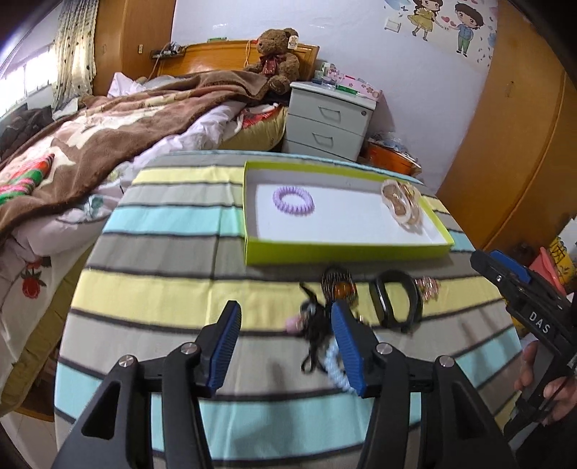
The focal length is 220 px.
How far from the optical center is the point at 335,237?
251mm

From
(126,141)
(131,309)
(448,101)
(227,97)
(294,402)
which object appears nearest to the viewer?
(294,402)

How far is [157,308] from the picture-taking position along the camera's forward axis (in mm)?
160

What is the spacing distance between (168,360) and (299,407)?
0.110 metres

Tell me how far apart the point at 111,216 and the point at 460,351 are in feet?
1.475

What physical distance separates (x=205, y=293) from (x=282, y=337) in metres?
0.075

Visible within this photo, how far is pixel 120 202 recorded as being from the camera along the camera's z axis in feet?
0.781

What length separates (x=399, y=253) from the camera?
22.8cm

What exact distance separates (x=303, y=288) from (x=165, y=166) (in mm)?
291

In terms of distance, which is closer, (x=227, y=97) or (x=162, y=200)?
(x=162, y=200)

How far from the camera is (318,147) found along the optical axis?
999 millimetres

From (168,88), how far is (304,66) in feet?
2.645

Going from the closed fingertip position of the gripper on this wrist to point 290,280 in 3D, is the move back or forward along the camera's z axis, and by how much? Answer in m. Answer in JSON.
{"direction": "forward", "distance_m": 0.073}

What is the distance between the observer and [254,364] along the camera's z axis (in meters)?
0.148

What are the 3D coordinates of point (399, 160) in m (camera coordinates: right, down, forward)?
(0.651, -0.500, 1.077)

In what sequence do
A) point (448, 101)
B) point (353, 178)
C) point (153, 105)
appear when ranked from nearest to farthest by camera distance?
point (353, 178)
point (153, 105)
point (448, 101)

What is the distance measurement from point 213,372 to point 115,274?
0.175 meters

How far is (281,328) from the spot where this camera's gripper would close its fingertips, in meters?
0.050

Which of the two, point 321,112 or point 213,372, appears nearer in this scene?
point 213,372

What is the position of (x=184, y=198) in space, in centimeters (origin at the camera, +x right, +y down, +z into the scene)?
(-13.0, -6.4, 25.9)

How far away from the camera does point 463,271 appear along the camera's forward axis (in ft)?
0.844

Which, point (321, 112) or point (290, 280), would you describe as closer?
point (290, 280)

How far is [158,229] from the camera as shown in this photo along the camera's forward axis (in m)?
0.217

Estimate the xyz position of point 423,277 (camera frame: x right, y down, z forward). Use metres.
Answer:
(0.170, 0.035, 0.234)

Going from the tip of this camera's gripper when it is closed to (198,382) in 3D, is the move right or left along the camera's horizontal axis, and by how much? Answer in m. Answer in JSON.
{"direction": "left", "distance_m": 0.029}

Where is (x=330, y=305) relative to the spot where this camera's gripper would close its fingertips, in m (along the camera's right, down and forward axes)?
(0.038, 0.013, 0.050)

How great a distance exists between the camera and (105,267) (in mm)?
171
